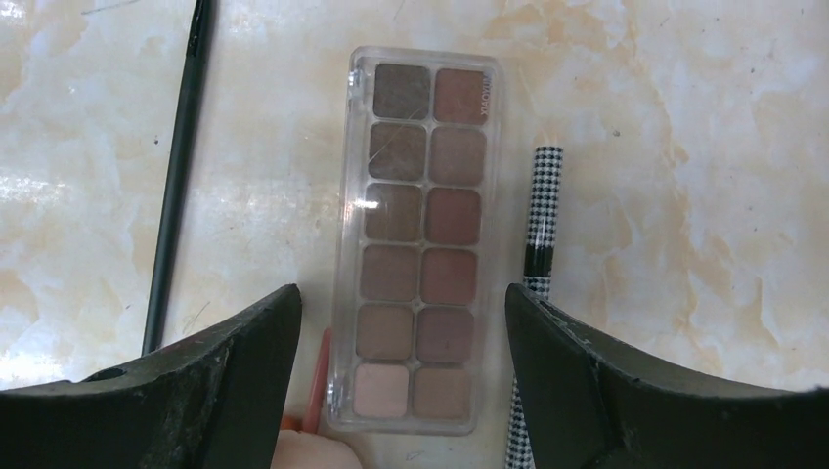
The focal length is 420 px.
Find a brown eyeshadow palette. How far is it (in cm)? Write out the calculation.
Pixel: (421, 126)
Opposite edges: (404, 432), (429, 52)
Apparent size = sqrt((429 - 404)**2 + (432 - 52)**2) = 381 px
True size ~ 13.9 cm
Depth = focal length * true size / apparent size = 420 * 13.9 / 381 = 15.3 cm
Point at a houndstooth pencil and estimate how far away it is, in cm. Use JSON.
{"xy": [547, 153], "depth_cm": 15.1}
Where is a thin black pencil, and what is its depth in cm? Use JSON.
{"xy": [196, 56], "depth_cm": 14.6}
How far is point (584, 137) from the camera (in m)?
0.154
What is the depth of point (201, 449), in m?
0.077
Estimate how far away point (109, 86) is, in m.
0.147
